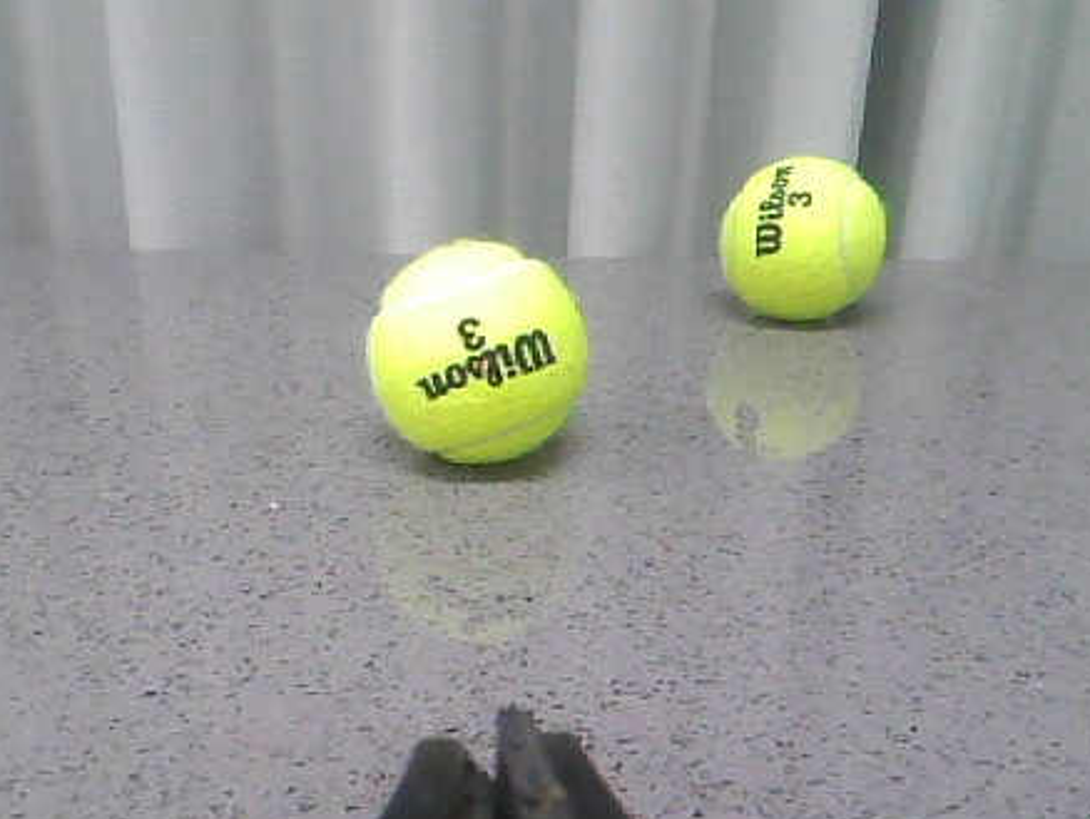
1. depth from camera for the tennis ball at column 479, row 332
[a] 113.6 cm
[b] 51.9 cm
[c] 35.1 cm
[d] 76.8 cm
[c] 35.1 cm
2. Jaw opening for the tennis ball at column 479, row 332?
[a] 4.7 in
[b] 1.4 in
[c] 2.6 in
[c] 2.6 in
